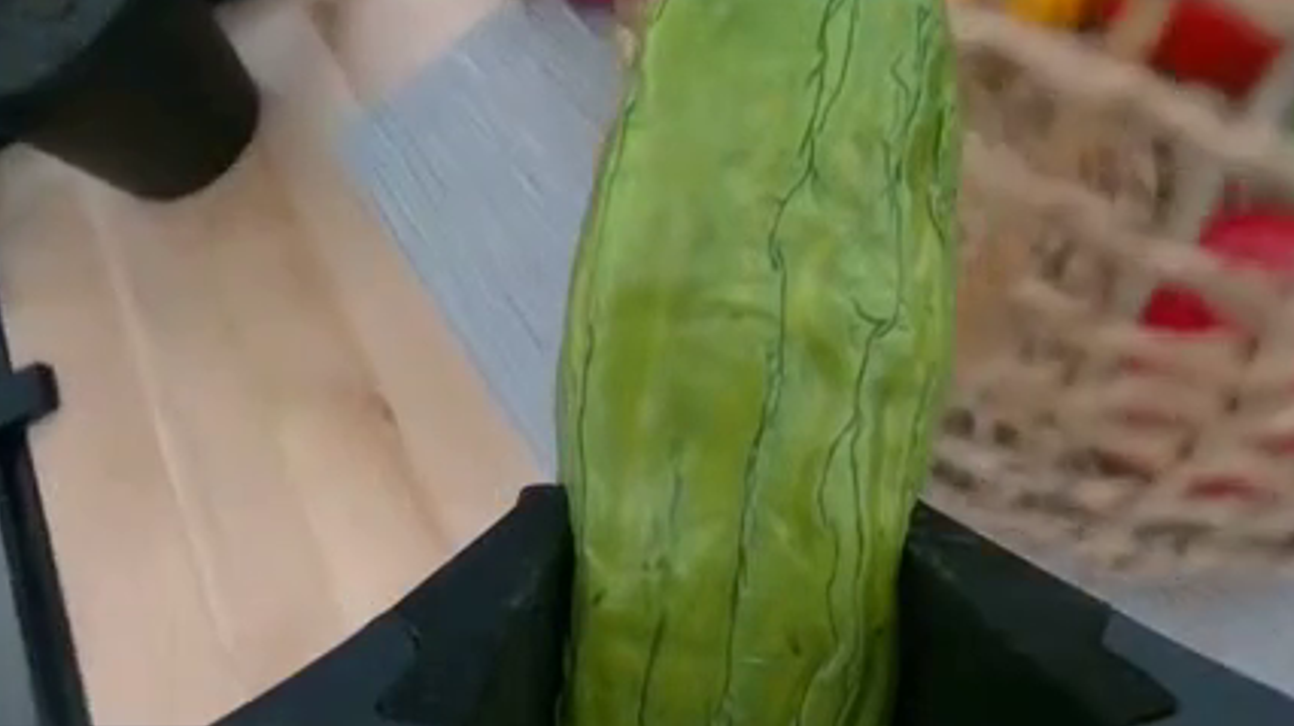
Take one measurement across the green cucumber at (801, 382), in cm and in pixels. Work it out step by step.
Actual span: about 3.6 cm
Edges: (560, 369), (942, 390)
Span in pixels = sqrt((942 - 560)^2 + (390 - 369)^2) = 383 px
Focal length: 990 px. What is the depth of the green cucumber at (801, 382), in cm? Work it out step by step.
Distance from the camera = focal length * actual span / span in pixels = 990 * 3.6 / 383 = 9.3 cm
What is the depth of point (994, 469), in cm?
22.7
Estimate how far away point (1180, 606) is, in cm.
27.8
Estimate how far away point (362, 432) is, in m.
0.376
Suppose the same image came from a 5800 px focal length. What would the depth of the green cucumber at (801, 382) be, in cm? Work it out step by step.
Distance from the camera = focal length * actual span / span in pixels = 5800 * 3.6 / 383 = 54.5 cm
